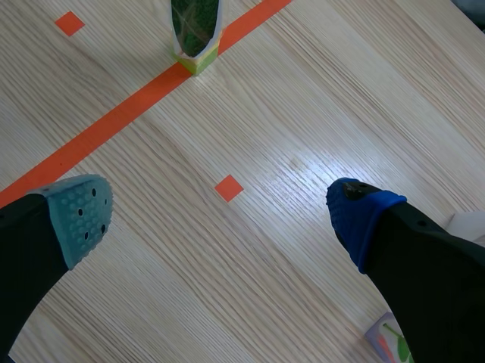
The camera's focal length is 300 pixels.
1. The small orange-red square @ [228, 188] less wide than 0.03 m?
yep
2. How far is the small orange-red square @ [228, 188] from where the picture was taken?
I'd say 10.9 in.
